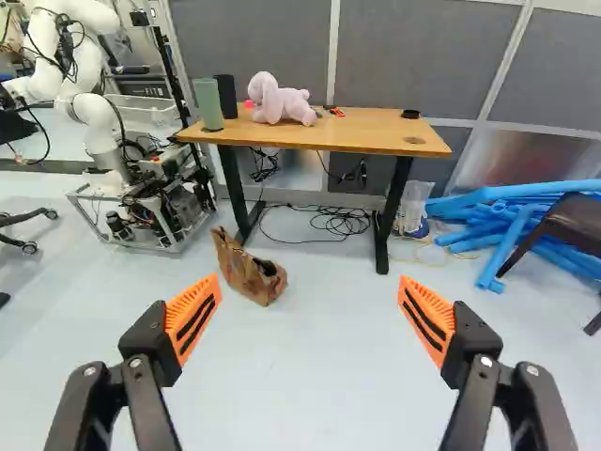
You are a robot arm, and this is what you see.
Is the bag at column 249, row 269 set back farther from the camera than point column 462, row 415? Yes
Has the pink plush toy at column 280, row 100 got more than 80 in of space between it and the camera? No
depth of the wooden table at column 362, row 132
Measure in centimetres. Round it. 94 cm
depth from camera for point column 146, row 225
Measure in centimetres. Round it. 141 cm
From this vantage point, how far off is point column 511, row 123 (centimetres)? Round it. 122 cm
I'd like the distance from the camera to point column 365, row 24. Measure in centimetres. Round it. 104 cm
